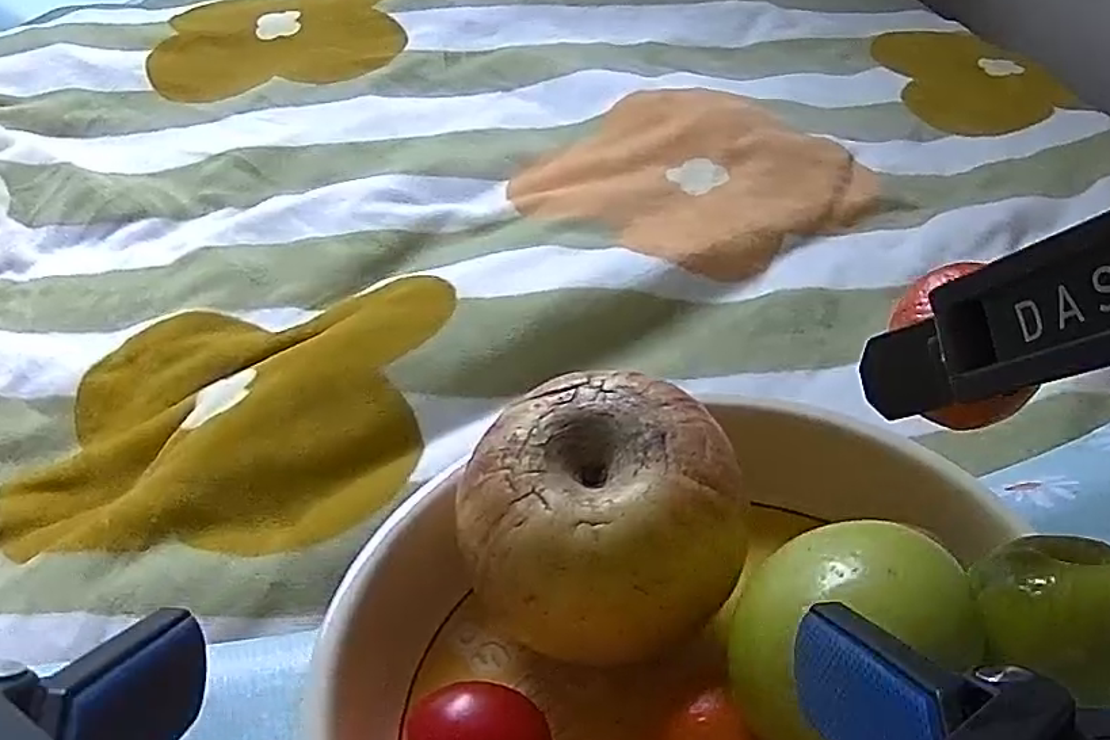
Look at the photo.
Operator: If you were aiming the camera, would you swing it left or right to put the bowl @ [812, 464] dead centre?
Robot: right
Operator: In the camera image, which way should you move to go from the smooth green apple @ [1068, 610] toward the wrinkled brown apple @ [601, 500], right or left?
Robot: left
Operator: In Hebrew reading order, which of the smooth green apple @ [1068, 610] or the wrinkled brown apple @ [601, 500] would be read last?
Robot: the wrinkled brown apple
